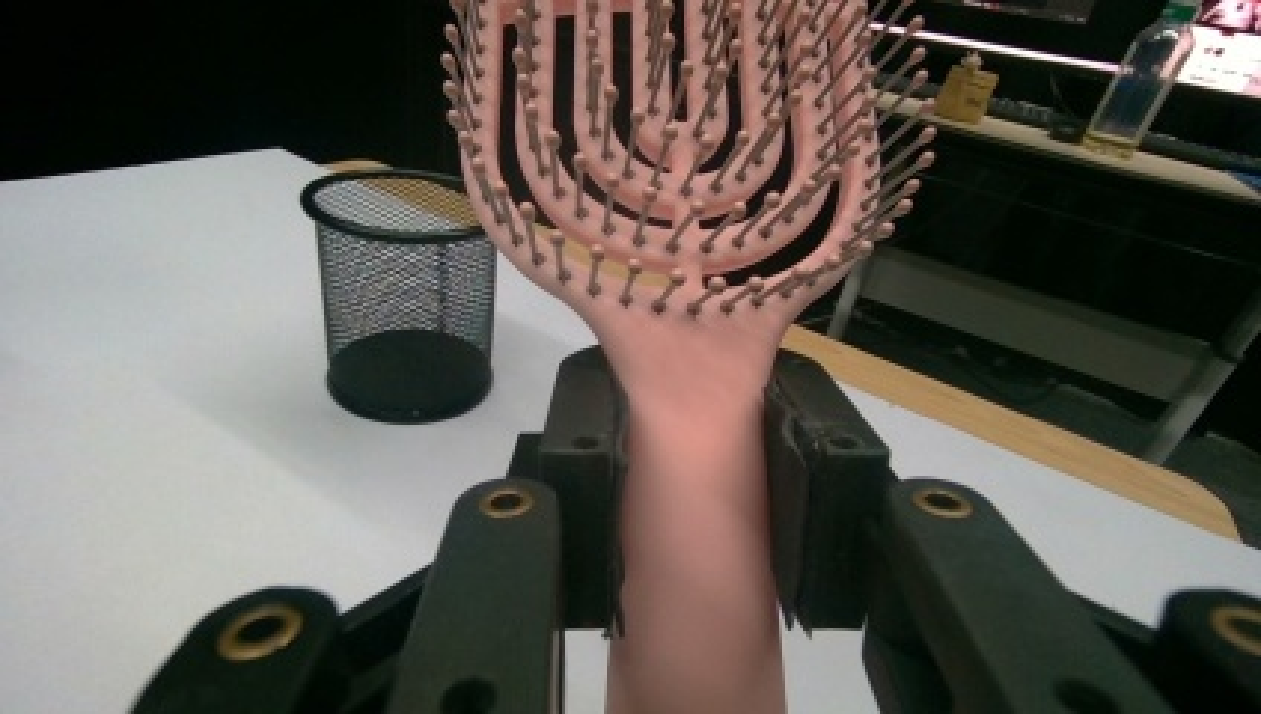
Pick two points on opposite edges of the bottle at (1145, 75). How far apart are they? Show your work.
Physical span ≈ 7.5 cm
Edge pixels: (1123, 64), (1168, 88)
Span in pixels = sqrt((1168 - 1123)^2 + (88 - 64)^2) = 51 px
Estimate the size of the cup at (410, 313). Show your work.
Physical span ≈ 12.4 cm
Edge pixels: (390, 171), (426, 422)
Span in pixels = sqrt((426 - 390)^2 + (422 - 171)^2) = 254 px
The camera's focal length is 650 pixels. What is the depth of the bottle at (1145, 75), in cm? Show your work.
Distance = focal length * physical span / span in pixels = 650 * 7.5 / 51 = 95.6 cm
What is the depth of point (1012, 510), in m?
0.327
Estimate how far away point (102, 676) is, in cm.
19.1
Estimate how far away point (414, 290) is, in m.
0.278
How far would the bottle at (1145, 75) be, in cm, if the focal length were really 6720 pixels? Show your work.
Distance = focal length * physical span / span in pixels = 6720 * 7.5 / 51 = 988.2 cm
